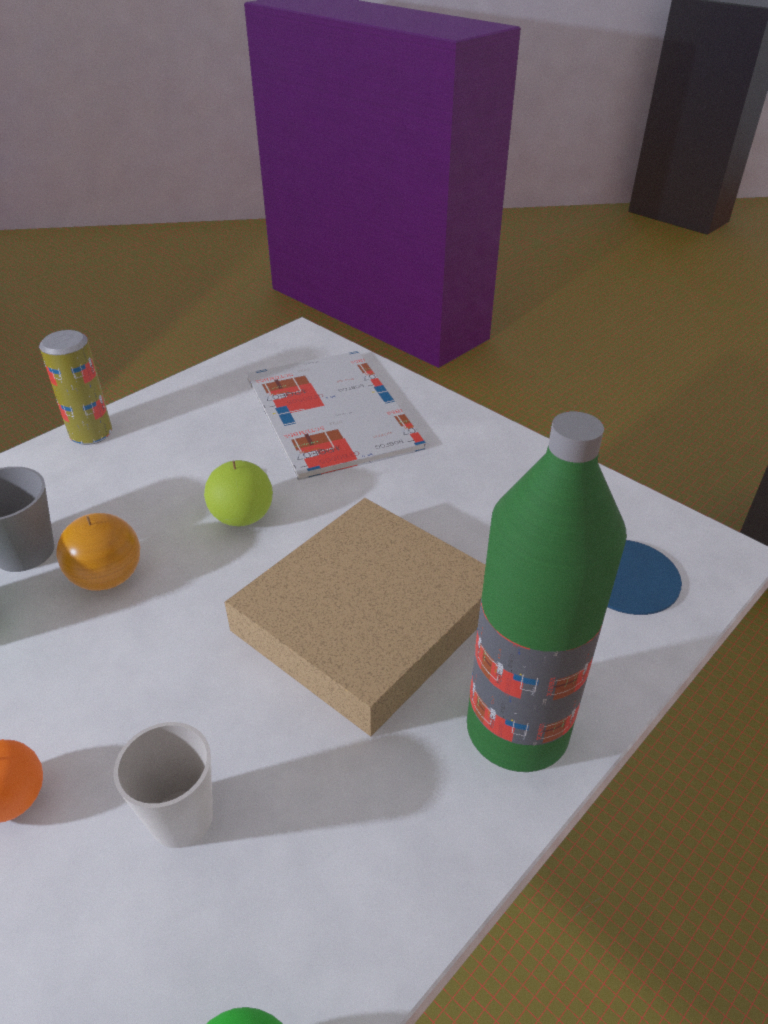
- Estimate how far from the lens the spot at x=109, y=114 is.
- The depth is 295.3 centimetres.
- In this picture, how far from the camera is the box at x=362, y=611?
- It's 70.6 centimetres away.
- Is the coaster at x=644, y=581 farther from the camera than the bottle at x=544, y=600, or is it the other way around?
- The coaster is deeper.
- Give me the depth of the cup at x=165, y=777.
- The cup at x=165, y=777 sits about 60.0 centimetres away.
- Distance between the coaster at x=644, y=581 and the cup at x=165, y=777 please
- Roughly 49.0 centimetres in a straight line.
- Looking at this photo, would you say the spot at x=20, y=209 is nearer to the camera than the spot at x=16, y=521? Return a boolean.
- False
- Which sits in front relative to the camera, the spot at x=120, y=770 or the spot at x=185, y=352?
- The nearer one is the spot at x=120, y=770.
